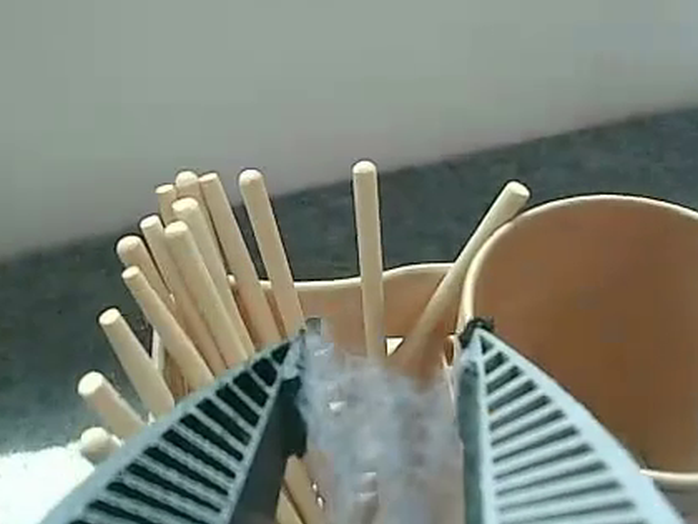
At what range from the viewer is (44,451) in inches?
12.93

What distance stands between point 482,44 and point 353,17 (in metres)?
0.089

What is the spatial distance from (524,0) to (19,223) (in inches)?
11.80

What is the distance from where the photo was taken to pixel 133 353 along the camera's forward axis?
143 mm

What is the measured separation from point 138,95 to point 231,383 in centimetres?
27.8

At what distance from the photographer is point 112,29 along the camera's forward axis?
1.093 ft

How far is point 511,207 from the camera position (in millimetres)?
177

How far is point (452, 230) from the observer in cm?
44.1

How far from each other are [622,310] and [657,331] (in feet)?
0.033

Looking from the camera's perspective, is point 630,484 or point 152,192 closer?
point 630,484

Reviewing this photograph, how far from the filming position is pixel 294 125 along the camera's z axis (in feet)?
1.366

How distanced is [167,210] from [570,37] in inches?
13.89

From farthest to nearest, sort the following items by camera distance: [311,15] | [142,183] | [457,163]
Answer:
1. [457,163]
2. [142,183]
3. [311,15]

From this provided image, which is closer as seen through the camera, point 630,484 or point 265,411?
point 630,484

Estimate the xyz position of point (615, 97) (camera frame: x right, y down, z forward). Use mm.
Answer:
(180, -111, 507)

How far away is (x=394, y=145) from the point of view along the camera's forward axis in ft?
1.510

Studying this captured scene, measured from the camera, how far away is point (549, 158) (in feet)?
1.625

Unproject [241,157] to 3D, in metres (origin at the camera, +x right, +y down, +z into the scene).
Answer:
(-0.060, -0.059, 0.418)

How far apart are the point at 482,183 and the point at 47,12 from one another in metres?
0.272

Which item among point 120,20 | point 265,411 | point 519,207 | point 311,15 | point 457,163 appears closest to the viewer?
point 265,411

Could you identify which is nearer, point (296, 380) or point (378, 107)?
point (296, 380)

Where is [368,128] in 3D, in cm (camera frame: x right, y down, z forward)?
(1.1, -7.9, 44.1)

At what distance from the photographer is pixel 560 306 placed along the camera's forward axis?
20.1cm
